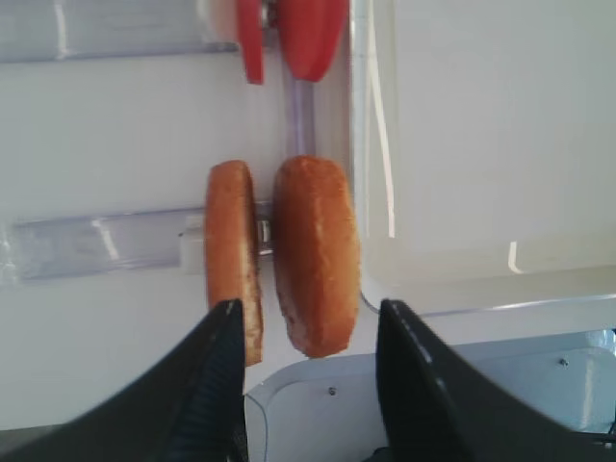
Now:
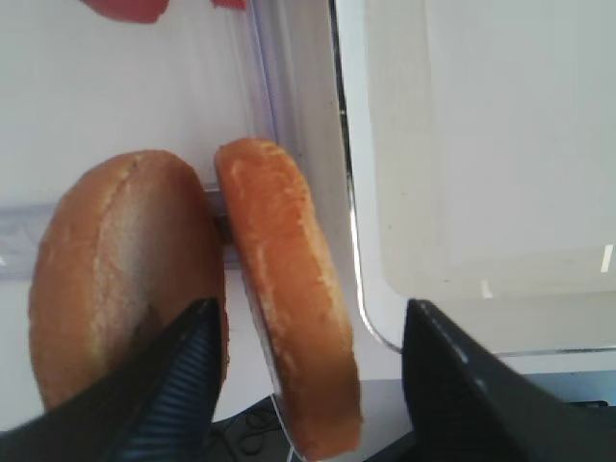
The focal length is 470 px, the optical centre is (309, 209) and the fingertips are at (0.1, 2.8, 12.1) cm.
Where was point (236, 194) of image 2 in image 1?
[304, 175]
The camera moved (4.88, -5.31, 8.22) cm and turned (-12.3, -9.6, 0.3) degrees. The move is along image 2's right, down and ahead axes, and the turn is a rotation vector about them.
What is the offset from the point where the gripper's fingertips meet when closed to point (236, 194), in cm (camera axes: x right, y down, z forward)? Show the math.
Match in image 1: (304, 175)
Lens distortion: small
With the camera's turn undone = (304, 175) rotated by (12.3, 9.6, -0.3) degrees = (385, 69)
Shift in x = 385 - 236 = 149 px
Pixels from centre = 385 - 309 = 76 px
Depth = (focal length · move right - pixels from centre · move ahead) / shift = (470 · 4.88 - 76 · 8.22) / 149 = (2293.6 - 624.72) / 149 = 1668.88 / 149 = 11.2 cm
Right of the camera = (x - centre x) · depth / focal length = (236 - 309) · 11.2 / 470 = -1.7 cm
Down from the camera = (y - centre y) · depth / focal length = (194 - 209) · 11.2 / 470 = -0.4 cm
Offset = (right, down, depth) - fingertips = (-1.7, -0.4, 11.2) - (0.1, 2.8, 12.1) = (-1.8, -3.2, -0.9) cm
Would closing now pinch that exact spot? no
